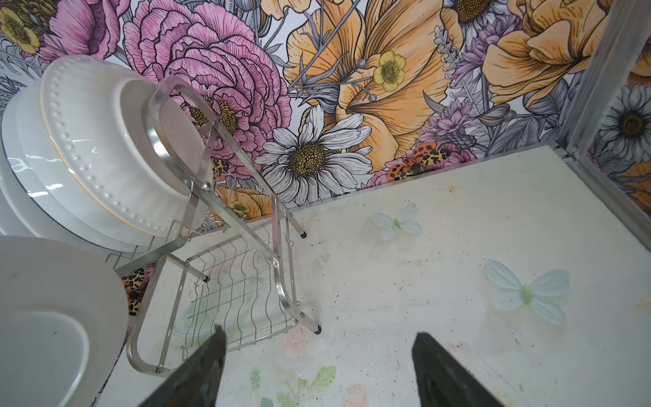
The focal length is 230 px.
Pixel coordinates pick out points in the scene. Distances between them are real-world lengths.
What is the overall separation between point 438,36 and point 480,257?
0.37 meters

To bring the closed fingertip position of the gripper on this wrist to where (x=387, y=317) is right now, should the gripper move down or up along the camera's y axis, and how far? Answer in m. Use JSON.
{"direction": "down", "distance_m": 0.124}

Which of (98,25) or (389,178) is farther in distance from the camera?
(389,178)

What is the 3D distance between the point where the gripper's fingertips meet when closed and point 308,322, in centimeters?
34.3

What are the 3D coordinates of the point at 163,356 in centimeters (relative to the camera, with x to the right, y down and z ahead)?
(-31.6, 26.7, 46.3)

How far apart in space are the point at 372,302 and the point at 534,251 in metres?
0.29

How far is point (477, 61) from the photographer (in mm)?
411

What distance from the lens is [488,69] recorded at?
0.42 meters

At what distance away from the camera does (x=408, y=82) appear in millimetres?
441

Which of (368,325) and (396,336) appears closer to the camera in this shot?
(396,336)

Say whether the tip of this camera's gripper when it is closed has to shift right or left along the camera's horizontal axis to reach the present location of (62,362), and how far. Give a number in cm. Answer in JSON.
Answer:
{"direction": "left", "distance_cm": 18.4}

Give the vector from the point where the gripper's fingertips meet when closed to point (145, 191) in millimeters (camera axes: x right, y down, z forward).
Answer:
(-171, -73, 132)

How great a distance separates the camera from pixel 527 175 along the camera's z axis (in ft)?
1.54

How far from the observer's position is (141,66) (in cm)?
44.6

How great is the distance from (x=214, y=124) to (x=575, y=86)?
2.199 feet

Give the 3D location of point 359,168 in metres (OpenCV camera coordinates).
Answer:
(0.106, -0.115, 0.597)

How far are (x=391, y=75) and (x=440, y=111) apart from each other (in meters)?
0.14

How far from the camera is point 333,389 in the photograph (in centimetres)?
38.6

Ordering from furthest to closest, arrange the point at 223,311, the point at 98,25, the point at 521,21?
the point at 223,311
the point at 98,25
the point at 521,21

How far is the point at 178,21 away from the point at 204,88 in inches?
4.01

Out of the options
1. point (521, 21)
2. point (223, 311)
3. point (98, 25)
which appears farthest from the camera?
point (223, 311)

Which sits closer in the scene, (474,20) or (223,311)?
(474,20)

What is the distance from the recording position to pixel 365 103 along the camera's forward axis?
475mm

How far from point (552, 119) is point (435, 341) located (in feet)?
2.13

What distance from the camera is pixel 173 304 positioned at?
2.147 feet

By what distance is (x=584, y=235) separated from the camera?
14.77 inches

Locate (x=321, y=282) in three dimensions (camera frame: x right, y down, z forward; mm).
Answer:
(5, 139, 509)
